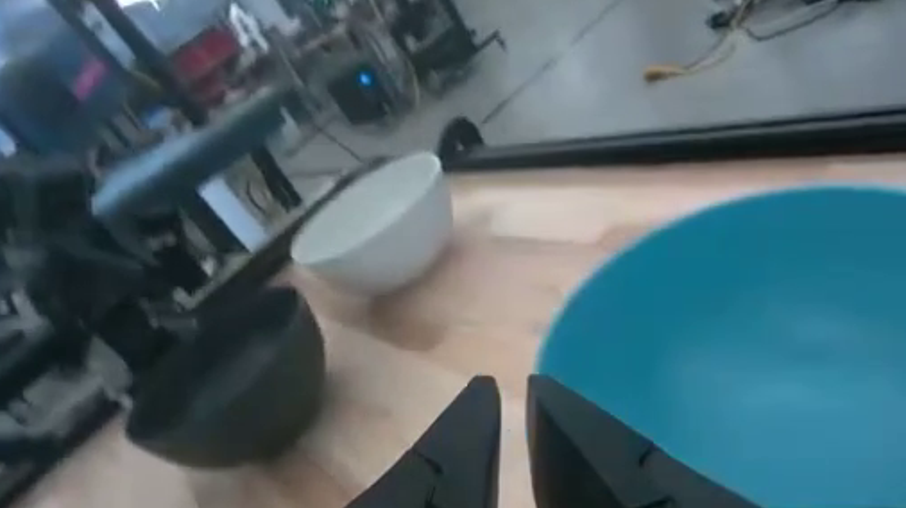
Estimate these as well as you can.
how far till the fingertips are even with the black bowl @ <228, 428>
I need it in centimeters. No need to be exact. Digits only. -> 20
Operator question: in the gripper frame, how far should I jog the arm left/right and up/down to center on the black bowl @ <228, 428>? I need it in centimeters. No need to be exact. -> left by 15 and down by 14
